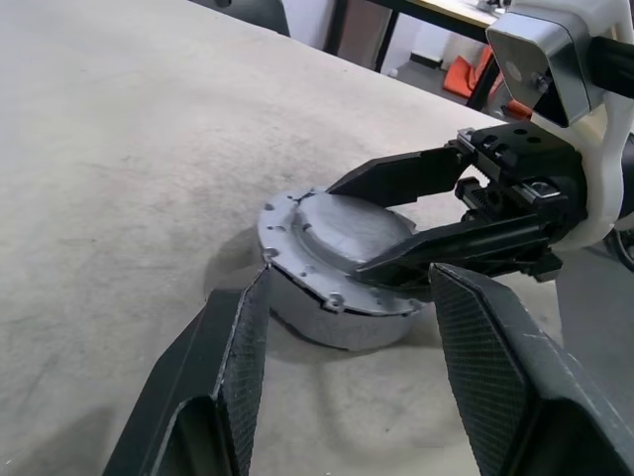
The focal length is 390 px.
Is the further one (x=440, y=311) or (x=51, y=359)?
(x=51, y=359)

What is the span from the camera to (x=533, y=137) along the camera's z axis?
0.166 metres

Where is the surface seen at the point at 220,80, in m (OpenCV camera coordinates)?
(-0.091, -0.150, 0.367)

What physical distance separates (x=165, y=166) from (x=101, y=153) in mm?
38

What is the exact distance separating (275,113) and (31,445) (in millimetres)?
288

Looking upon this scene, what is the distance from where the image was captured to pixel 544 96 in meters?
0.145

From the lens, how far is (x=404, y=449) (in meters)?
0.142

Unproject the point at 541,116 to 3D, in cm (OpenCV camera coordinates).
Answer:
(9.8, -5.4, 17.0)

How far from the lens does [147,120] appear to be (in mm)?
276

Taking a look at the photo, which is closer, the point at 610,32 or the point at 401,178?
the point at 610,32

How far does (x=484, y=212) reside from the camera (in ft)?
0.611

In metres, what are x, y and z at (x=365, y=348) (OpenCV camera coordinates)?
(0.020, 0.046, 0.166)

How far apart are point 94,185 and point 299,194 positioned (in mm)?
112

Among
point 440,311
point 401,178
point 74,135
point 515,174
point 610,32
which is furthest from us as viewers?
point 74,135

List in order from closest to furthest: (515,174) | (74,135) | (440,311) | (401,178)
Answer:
(440,311)
(515,174)
(401,178)
(74,135)

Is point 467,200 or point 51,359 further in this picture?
point 467,200

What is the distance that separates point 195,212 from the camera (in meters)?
0.213

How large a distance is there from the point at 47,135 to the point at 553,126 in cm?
27.1

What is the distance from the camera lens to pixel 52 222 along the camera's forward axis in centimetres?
18.2

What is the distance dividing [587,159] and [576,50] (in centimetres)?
4.6

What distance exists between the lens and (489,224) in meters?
0.146

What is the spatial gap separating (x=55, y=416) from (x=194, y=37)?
43.9 cm

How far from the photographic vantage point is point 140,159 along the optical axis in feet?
0.784
